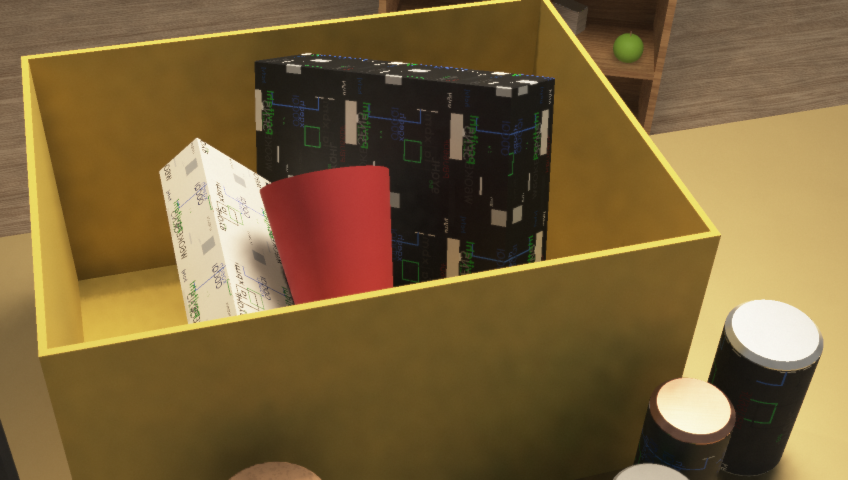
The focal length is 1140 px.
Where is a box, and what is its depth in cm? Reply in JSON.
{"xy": [430, 147], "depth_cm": 75.1}
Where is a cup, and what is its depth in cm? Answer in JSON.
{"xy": [332, 231], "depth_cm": 68.2}
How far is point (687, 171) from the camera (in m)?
1.104
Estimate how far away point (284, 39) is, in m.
0.862
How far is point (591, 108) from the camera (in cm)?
84.4
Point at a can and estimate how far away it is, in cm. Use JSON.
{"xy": [764, 379], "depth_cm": 76.0}
